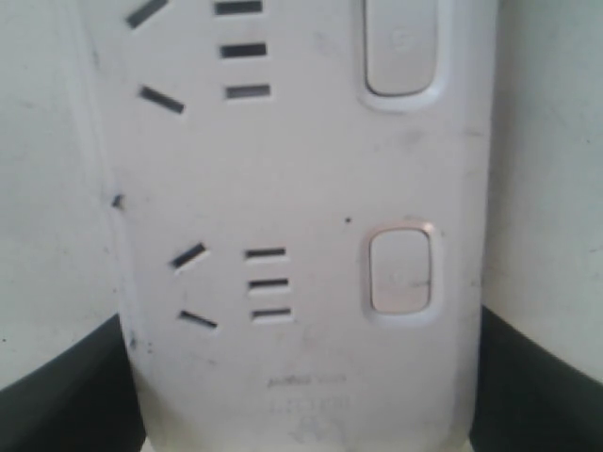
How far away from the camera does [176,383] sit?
83 millimetres

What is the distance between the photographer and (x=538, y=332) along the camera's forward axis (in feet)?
0.393

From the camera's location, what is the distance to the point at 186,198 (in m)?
0.071

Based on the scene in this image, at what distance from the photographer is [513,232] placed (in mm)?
110

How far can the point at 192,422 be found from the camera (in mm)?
86

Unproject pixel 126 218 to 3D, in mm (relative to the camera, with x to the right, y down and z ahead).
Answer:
(-27, 2, 72)

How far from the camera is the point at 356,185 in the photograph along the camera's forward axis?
7.1 centimetres

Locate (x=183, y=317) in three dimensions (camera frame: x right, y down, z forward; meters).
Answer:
(-0.020, 0.019, 0.078)

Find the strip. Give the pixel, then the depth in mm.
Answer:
(301, 180), 71 mm

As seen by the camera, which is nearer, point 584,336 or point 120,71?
point 120,71

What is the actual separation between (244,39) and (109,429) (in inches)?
2.71

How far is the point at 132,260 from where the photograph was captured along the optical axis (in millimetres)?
75

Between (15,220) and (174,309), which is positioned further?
(15,220)

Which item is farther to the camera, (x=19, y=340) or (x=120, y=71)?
(x=19, y=340)

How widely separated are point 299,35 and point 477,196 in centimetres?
3.6

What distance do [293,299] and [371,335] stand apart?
1.5 cm

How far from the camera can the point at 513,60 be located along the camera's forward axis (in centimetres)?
10.0

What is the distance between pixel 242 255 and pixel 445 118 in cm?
3.7
